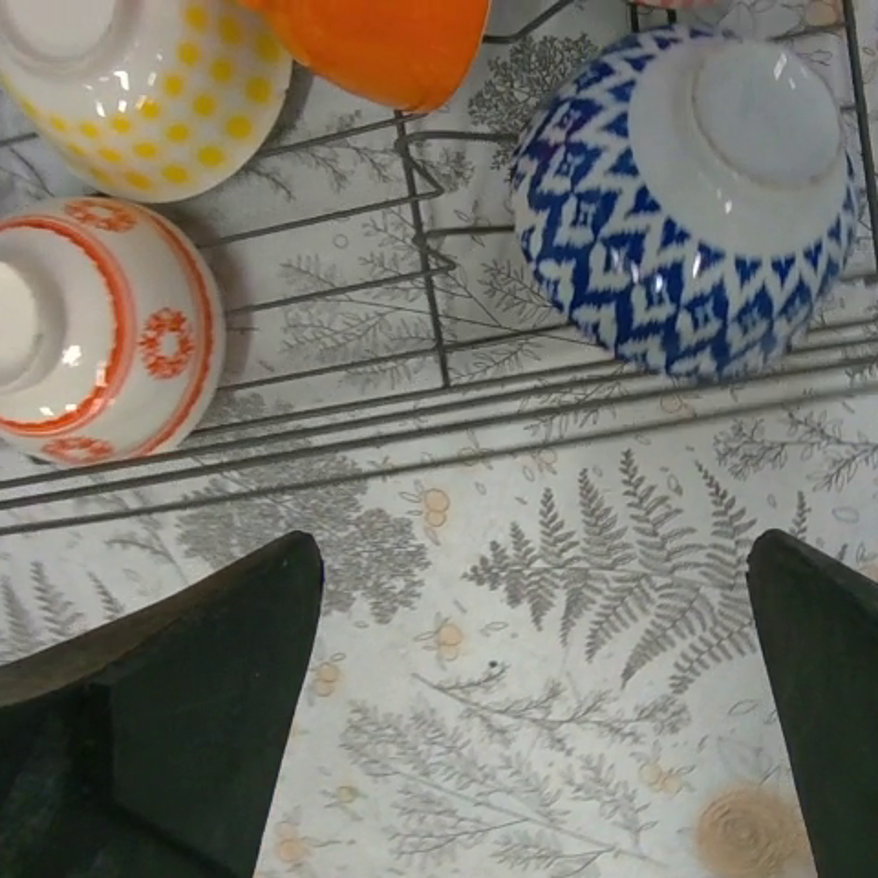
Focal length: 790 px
From the hand's current position, the orange bowl near (392, 46) is to the left.
The side of the gripper that the yellow-dotted cream bowl near (145, 81) is on is the left.
For the fingers to line up with the blue bowl near (683, 165), the hand should shift 3.9 cm right.
Moving straight along its axis, the tool tip reaches the level of the orange bowl near (392, 46) after 15.3 cm.
Depth-wise, along the approach, the blue bowl near (683, 165) lies in front of the fingers by 10.7 cm.
